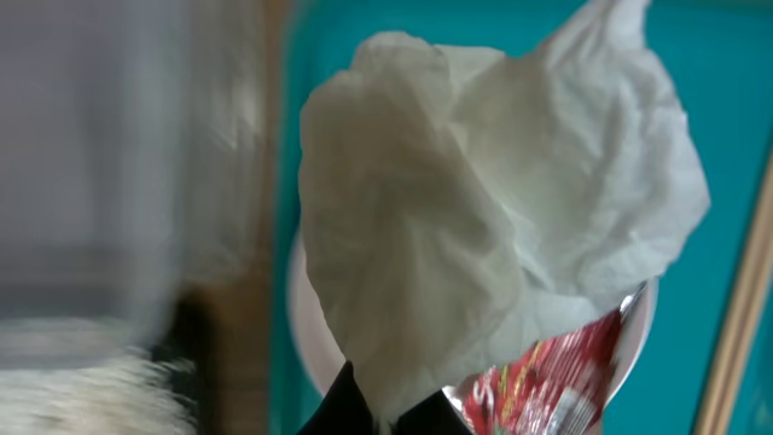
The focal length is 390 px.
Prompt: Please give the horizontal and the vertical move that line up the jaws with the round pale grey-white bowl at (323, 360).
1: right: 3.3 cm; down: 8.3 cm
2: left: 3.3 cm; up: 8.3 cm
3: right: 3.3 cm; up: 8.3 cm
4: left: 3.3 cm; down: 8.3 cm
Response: 4

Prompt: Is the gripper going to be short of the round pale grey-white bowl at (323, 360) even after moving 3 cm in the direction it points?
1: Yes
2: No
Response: 1

